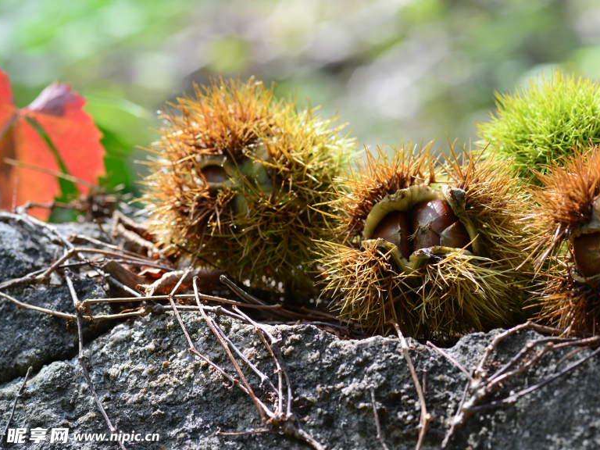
1. How far does the spiky chestnut husk at x=433, y=252 lie from the point of view of this shot? (in mm) A rough figure will do.
257
2. How far back from the lens is the thin branch at x=230, y=356? (in mm) A rough figure will do.
254
3. What's the range from the camera to point x=269, y=199? (in mm) A rough figure will do.
294
4. Which of point x=319, y=353 or point x=251, y=237 is the shorter distance from the camera?
point x=319, y=353
5. I'm wondering how far the thin branch at x=230, y=356 is from the spiky chestnut husk at x=433, y=252. (in mm) A rough figure will do.
84
6. Give me the range from the camera to point x=581, y=309. (in mm) A rough figure will do.
239
